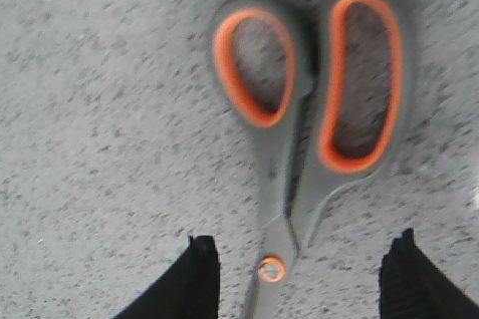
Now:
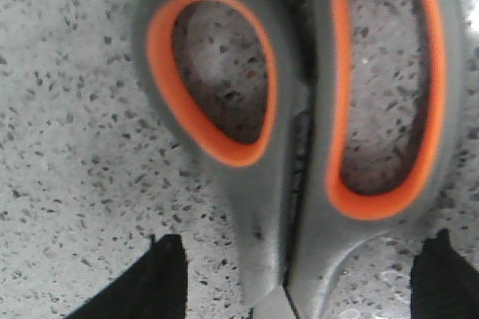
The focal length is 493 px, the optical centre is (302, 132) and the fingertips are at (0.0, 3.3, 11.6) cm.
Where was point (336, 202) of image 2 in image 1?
[325, 158]
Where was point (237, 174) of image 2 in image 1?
[262, 132]
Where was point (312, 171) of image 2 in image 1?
[312, 134]
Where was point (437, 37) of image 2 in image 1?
[396, 53]
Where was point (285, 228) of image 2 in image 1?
[291, 174]
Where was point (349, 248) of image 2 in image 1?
[333, 191]
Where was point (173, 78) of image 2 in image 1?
[229, 64]
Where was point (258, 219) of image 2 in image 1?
[273, 163]
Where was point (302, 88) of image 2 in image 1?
[310, 78]
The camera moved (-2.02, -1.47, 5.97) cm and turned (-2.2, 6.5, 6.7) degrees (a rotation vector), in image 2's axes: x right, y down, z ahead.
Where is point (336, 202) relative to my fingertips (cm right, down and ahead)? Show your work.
Match in image 1: (325, 158)
Lens distortion: small
Without the rotation = (325, 158) rotated by (2.2, -6.5, -6.7) degrees = (271, 139)
Disparity in x = 271 - 336 = -65 px
Pixels from centre = 271 - 302 = -31 px
Depth = (focal length * move right - pixels from centre * move ahead) / disparity = (493 * (-2.02) - (-31) * 5.97) / (-65) = (-995.86 - (-185.07)) / (-65) = -810.79 / (-65) = 12.5 cm
Right of the camera = (x - centre x) * depth / focal length = (336 - 302) * 12.5 / 493 = 0.9 cm
Down from the camera = (y - centre y) * depth / focal length = (202 - 132) * 12.5 / 493 = 1.8 cm
From the fingertips = (right, down, depth) - fingertips = (0.9, 1.8, 12.5) - (0.0, 3.3, 11.6) = (0.9, -1.5, 0.9) cm
Is that point where the fingertips would close? maybe
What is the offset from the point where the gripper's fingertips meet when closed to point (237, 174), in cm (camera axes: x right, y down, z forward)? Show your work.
Match in image 1: (262, 132)
Lens distortion: small
Without the rotation = (262, 132) rotated by (2.2, -6.5, -6.7) degrees = (204, 121)
Disparity in y = 121 - 174 = -53 px
Pixels from centre = 121 - 132 = -11 px
Depth = (focal length * move down - pixels from centre * move ahead) / disparity = (493 * (-1.47) - (-11) * 5.97) / (-53) = (-724.71 - (-65.67)) / (-53) = -659.04 / (-53) = 12.4 cm
Right of the camera = (x - centre x) * depth / focal length = (237 - 302) * 12.4 / 493 = -1.6 cm
Down from the camera = (y - centre y) * depth / focal length = (174 - 132) * 12.4 / 493 = 1.1 cm
From the fingertips = (right, down, depth) - fingertips = (-1.6, 1.1, 12.4) - (0.0, 3.3, 11.6) = (-1.6, -2.2, 0.8) cm
Is that point where the fingertips would close? no
